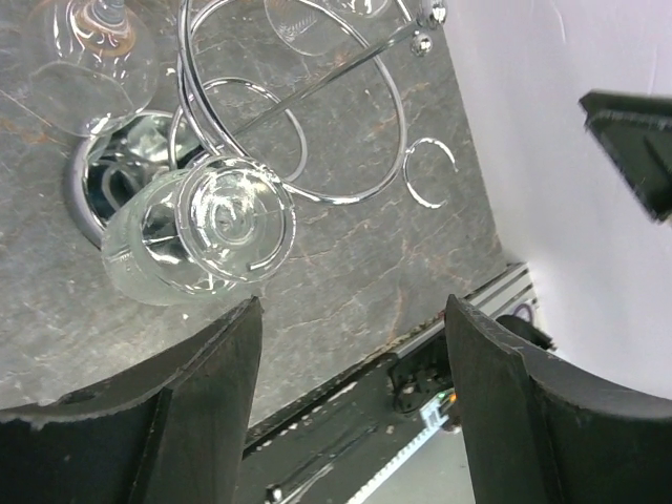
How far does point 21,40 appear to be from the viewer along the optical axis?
0.37 metres

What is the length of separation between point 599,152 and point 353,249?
1.421 ft

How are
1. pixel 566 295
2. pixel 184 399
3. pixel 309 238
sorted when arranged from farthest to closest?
1. pixel 566 295
2. pixel 309 238
3. pixel 184 399

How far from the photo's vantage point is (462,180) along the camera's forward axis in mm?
731

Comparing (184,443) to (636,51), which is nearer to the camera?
(184,443)

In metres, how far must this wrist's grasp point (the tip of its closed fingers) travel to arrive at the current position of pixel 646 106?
0.29

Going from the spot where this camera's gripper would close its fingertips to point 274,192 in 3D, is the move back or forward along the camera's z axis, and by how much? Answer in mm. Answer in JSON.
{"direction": "forward", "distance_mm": 63}

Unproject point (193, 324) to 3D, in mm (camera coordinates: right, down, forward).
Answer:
(-130, 67, 424)

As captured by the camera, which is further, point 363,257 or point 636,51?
point 636,51

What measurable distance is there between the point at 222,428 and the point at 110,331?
1.037 feet

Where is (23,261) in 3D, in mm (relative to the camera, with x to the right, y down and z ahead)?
(-232, 7, 349)

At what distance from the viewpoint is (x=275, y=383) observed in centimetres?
46.8

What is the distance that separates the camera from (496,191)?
2.559ft

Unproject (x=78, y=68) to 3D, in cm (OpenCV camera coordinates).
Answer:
(-15.6, -11.1, 28.3)

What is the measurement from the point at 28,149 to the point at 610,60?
28.39 inches

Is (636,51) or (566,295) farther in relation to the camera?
(566,295)

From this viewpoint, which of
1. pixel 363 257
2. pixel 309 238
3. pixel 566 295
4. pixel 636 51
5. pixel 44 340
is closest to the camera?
pixel 44 340

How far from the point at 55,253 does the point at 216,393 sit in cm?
32.3

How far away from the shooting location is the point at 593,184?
70.3cm

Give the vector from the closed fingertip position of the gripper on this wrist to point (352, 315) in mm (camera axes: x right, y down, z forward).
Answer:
(14, 57, 396)

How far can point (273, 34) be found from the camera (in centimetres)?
52.5

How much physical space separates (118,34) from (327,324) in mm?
347

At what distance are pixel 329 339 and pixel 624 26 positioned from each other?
1.946 feet

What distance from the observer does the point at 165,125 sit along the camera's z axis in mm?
413

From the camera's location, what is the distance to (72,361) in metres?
0.36

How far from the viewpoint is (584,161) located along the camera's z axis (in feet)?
2.30

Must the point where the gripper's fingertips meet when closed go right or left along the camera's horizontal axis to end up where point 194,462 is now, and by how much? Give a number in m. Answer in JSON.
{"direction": "left", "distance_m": 0.033}
